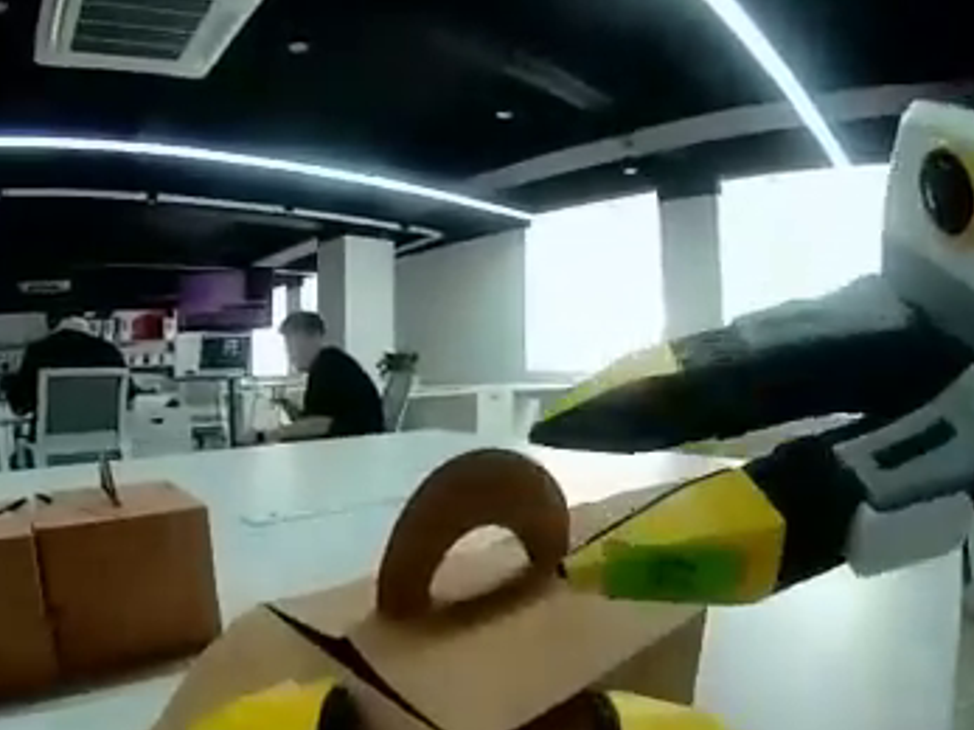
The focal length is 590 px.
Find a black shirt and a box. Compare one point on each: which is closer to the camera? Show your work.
Black shirt: at (338, 391), depth ≈ 265.3 cm
Box: at (470, 655), depth ≈ 12.7 cm
Compare the depths: 12.7 < 265.3
Closer to the camera: box
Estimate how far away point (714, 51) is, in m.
2.72
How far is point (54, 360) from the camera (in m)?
2.22
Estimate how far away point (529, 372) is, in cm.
536.7
